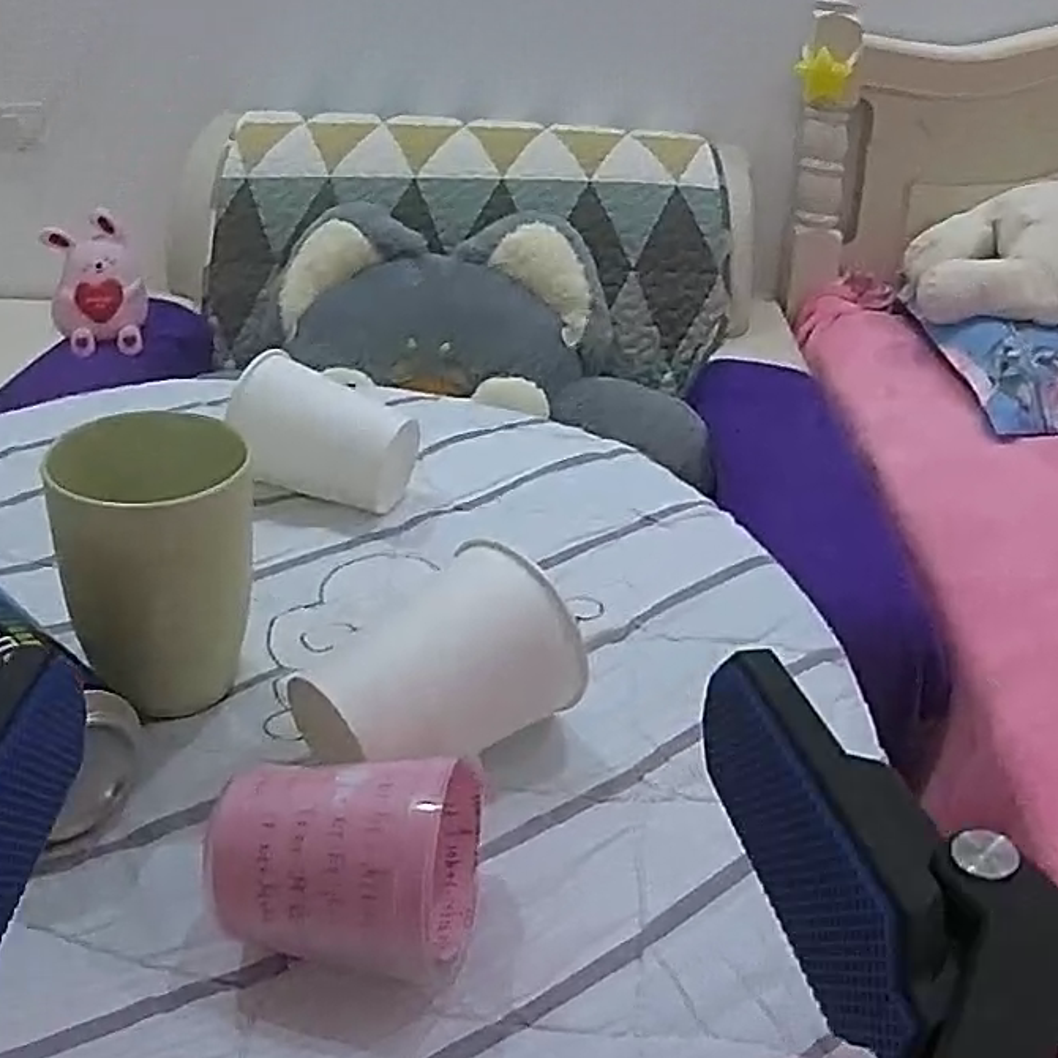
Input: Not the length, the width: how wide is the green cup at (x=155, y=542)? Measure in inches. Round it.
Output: 3 in
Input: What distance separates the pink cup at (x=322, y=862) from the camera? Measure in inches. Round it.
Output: 9 in
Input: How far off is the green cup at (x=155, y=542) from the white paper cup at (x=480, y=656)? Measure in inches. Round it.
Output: 5 in
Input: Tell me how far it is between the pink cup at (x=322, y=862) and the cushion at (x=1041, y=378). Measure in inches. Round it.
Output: 40 in
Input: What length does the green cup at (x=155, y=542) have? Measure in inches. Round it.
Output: 5 in
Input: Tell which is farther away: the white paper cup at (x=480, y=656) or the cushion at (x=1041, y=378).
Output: the cushion
